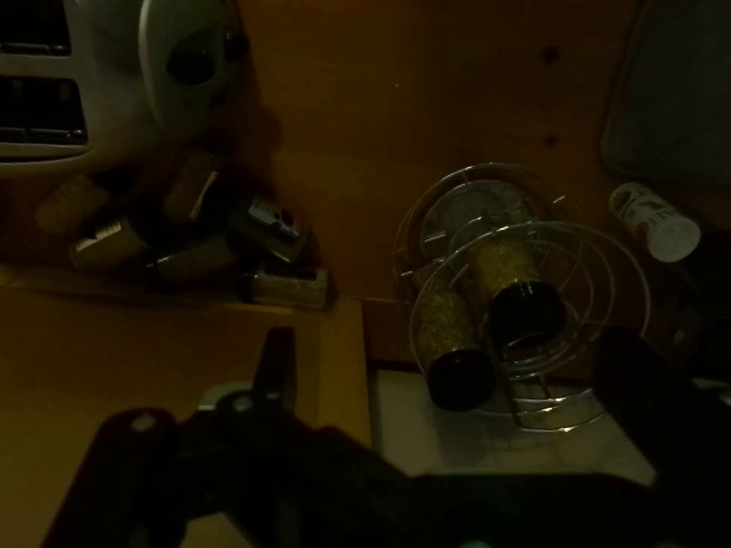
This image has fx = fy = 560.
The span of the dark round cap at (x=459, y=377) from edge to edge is 4 cm.
